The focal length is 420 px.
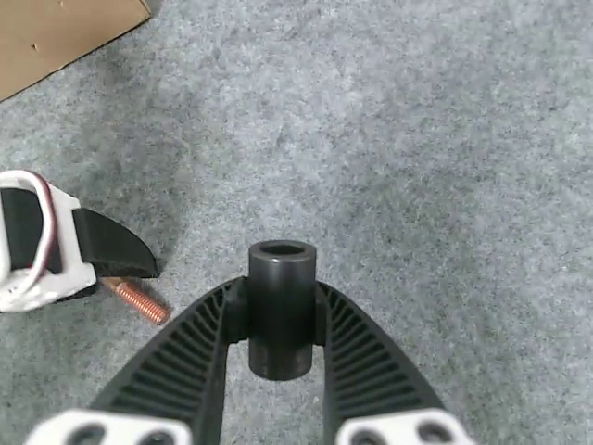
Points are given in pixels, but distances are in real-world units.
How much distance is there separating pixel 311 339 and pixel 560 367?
14.3 cm

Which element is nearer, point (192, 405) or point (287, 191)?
point (192, 405)

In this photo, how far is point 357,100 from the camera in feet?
0.784

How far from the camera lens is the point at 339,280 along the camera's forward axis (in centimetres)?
21.9

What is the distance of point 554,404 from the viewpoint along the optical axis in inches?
7.65

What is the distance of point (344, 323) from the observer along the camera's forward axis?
0.359ft

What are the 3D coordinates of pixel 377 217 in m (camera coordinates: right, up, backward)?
(0.038, 0.003, -0.223)

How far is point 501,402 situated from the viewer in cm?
19.8

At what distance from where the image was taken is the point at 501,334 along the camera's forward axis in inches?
8.02

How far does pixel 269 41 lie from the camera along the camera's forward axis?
255mm

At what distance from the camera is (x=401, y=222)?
0.221 metres

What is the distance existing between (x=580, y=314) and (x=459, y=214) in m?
0.073

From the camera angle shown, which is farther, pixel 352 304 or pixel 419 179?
pixel 419 179

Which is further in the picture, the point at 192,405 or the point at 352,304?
the point at 352,304

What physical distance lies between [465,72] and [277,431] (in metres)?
0.215

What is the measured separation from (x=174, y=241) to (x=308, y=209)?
0.077 m

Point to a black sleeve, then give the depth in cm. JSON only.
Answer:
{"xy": [283, 311], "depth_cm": 11.7}

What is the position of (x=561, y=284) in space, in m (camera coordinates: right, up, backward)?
(0.126, -0.030, -0.206)
